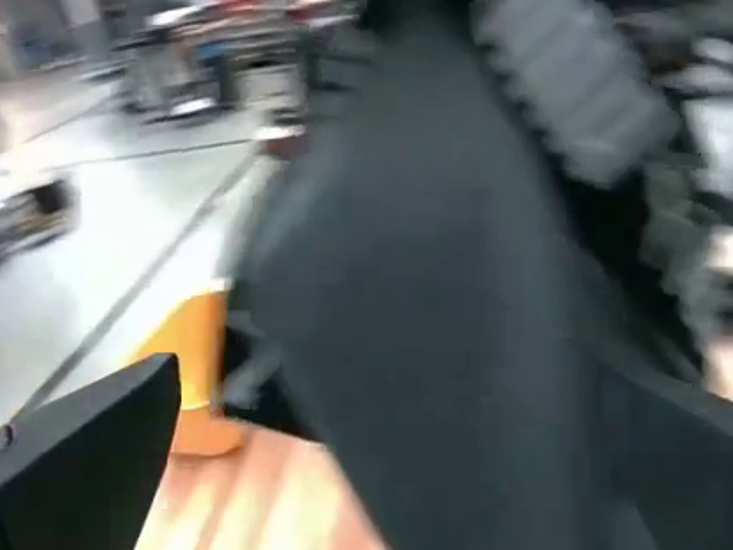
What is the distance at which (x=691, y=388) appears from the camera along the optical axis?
0.093 meters

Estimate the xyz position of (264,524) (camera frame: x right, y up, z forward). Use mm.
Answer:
(-93, -225, 509)

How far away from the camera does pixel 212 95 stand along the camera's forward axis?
4.598m

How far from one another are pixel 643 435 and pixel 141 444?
0.081 m

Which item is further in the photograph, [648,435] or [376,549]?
[376,549]

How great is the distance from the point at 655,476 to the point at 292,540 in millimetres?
457

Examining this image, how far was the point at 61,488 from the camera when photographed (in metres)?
0.066

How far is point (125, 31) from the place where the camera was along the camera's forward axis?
14.389 feet

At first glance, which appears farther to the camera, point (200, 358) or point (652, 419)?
point (200, 358)

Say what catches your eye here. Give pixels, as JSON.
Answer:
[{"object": "dark cloth", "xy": [481, 289]}]

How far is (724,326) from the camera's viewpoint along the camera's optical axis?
674mm

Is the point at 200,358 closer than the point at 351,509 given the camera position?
No

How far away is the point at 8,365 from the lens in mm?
2413

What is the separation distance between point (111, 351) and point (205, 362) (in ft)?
6.180

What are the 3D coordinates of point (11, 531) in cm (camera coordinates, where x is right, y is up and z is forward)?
(-3.7, -2.7, 5.8)

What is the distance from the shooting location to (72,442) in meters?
0.069

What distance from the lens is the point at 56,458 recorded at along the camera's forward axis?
0.215 ft
